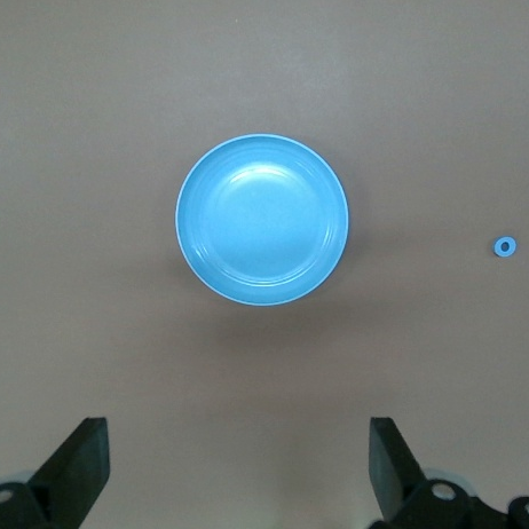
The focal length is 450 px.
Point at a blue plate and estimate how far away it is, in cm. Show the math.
Location: (262, 208)
Edges: (176, 219), (347, 219)
Apparent size = 347 - 176 = 171 px
True size ~ 19.4 cm
Depth = focal length * true size / apparent size = 450 * 19.4 / 171 = 51.1 cm
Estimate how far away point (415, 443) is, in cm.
58.3
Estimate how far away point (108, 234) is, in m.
0.536
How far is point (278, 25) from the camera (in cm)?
48.1
